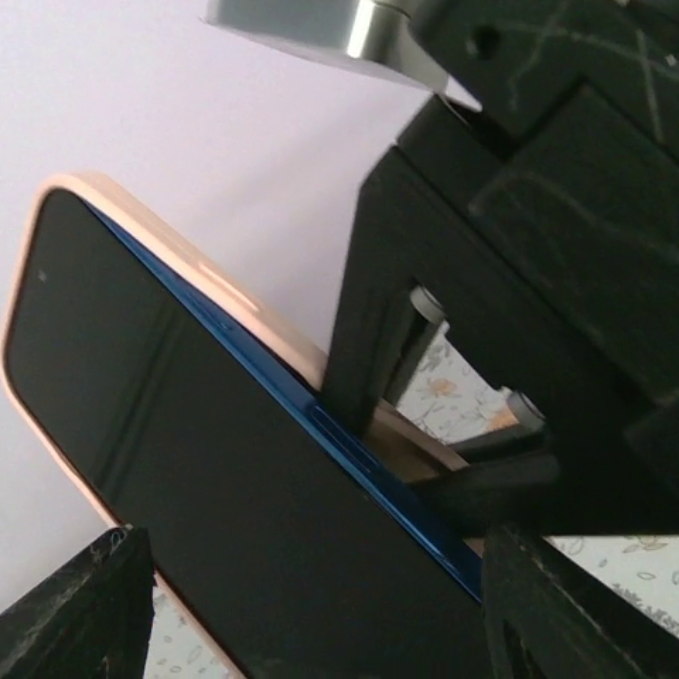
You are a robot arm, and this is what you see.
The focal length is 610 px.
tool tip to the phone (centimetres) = 3
